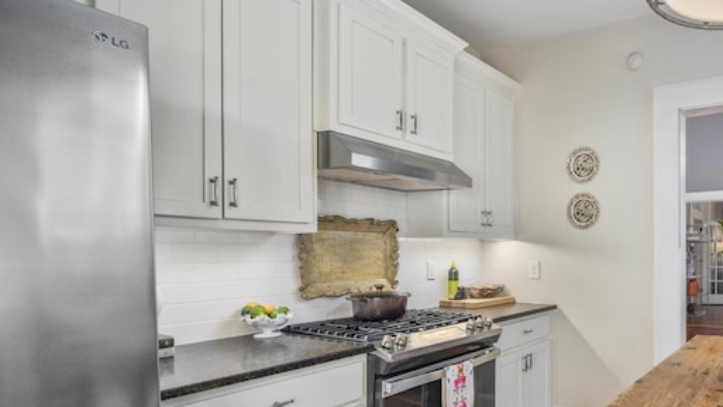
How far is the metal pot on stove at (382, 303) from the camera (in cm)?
258.2
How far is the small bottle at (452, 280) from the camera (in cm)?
356.6
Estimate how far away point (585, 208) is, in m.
3.531
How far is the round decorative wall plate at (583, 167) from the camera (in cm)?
353.3
